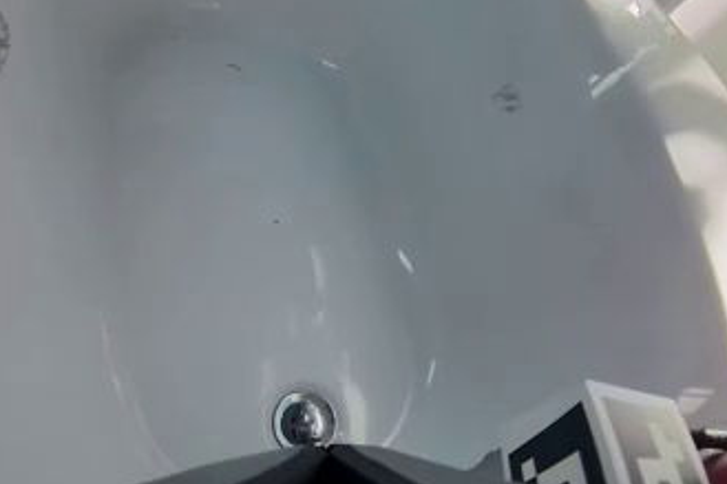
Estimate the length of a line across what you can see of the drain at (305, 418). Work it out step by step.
Physical size ≈ 6.5 cm
Opposite edges: (272, 418), (334, 418)
Size in pixels = 334 - 272 = 62 px
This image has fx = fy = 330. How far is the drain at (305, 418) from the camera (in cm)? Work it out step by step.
Depth = focal length × physical size / size in pixels = 330 × 6.5 / 62 = 34.6 cm
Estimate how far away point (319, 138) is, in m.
0.480
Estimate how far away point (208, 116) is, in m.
0.422
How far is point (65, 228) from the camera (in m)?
0.294
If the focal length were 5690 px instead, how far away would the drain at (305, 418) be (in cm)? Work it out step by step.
Depth = focal length × physical size / size in pixels = 5690 × 6.5 / 62 = 596.5 cm
